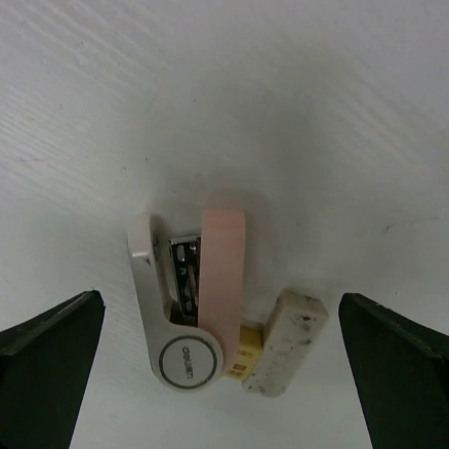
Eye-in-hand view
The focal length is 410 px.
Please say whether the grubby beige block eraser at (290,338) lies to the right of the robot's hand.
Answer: Yes.
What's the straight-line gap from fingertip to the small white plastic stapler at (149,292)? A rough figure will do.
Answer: 3 cm.
